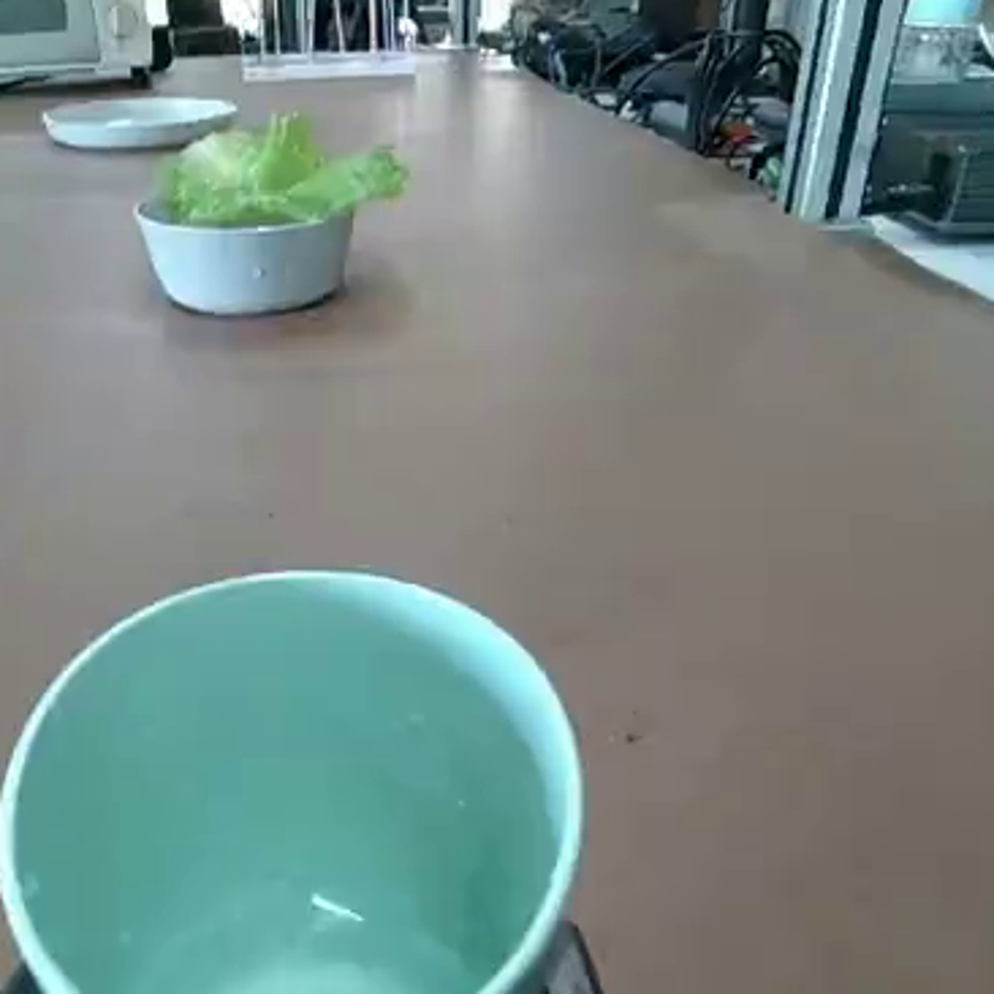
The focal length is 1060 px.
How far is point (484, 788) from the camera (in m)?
0.140
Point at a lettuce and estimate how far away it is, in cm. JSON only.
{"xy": [237, 177], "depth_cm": 59.0}
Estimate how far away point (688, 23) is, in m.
1.331
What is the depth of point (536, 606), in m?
0.315
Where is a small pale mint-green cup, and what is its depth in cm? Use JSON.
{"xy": [291, 813], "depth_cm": 15.9}
